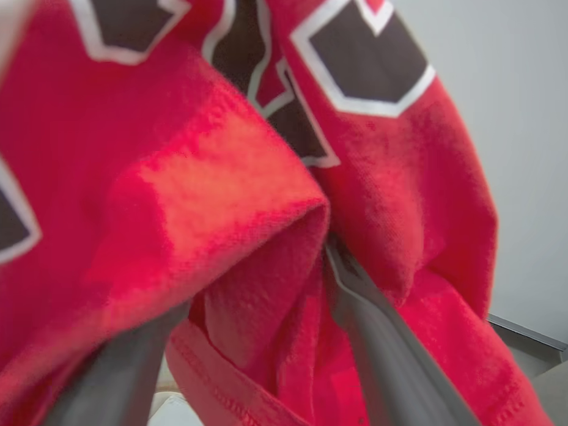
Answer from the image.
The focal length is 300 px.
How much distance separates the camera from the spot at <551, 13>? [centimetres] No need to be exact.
40 cm

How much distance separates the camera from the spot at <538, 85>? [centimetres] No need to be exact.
44 cm

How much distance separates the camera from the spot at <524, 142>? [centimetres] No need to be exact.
48 cm

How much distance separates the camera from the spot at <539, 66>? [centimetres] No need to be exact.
43 cm

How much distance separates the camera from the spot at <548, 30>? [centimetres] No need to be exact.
41 cm

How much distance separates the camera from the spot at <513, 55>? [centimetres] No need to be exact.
43 cm

